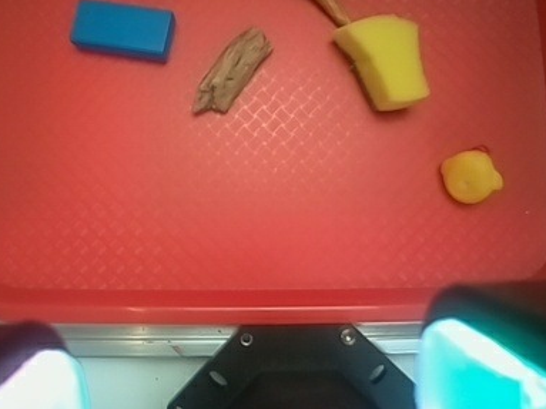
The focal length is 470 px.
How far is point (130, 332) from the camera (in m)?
0.295
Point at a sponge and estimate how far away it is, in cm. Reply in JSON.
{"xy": [107, 26], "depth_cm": 29.4}
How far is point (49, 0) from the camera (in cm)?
30.8
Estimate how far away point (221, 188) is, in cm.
29.8
